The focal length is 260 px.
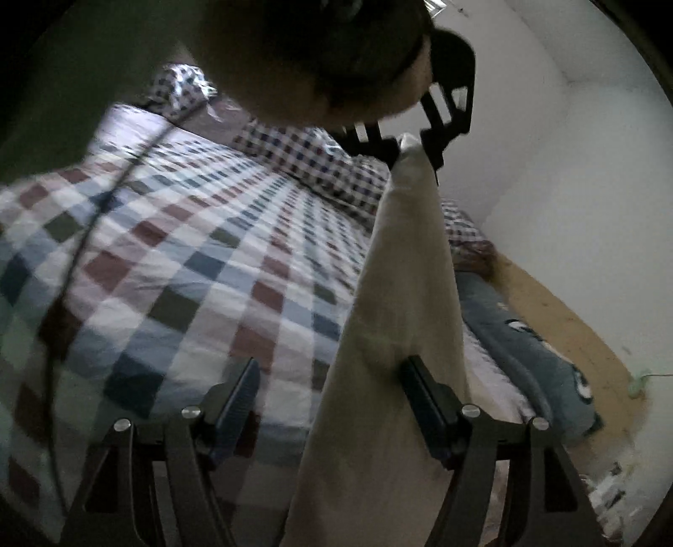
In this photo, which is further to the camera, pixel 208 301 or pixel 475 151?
pixel 475 151

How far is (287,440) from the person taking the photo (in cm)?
10.7

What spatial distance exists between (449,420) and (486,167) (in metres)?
1.816

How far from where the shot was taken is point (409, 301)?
12.7cm

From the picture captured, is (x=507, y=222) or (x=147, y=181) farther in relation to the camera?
(x=507, y=222)

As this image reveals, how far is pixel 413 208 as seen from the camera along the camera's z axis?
0.145 meters

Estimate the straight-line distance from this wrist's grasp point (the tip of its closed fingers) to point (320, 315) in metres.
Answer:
0.077

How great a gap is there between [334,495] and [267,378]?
0.066m

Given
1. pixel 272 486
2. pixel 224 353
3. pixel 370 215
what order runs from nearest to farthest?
pixel 272 486 → pixel 224 353 → pixel 370 215

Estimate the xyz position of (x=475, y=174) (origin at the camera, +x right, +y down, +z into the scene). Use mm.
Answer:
(923, -759, 1359)

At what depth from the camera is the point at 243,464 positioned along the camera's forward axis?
0.291ft

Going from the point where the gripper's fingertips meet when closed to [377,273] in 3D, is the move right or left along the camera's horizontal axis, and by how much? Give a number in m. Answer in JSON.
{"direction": "right", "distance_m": 0.021}

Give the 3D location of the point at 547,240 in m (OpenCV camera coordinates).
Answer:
(1.145, -0.276, 1.004)

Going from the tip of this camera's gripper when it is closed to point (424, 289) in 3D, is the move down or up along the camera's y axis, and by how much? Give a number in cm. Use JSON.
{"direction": "up", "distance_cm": 3.8}

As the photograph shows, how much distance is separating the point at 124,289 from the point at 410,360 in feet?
0.476

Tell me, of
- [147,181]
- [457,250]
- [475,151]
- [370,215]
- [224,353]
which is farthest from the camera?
[475,151]

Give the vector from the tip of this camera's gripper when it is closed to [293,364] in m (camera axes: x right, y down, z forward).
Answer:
(-0.023, 0.004, 0.012)

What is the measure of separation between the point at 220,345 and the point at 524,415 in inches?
24.19

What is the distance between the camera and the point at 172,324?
0.356 feet

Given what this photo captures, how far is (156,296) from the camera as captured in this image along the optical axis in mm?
112

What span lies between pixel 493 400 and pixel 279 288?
38.6cm

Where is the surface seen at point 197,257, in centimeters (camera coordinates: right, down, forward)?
(-8.9, -2.3, 15.5)

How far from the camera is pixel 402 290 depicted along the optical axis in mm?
127

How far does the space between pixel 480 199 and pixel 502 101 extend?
76.3 centimetres

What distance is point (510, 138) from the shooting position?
4.024 feet

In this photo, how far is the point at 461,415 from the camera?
2.85 inches

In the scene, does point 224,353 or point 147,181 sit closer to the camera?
point 224,353
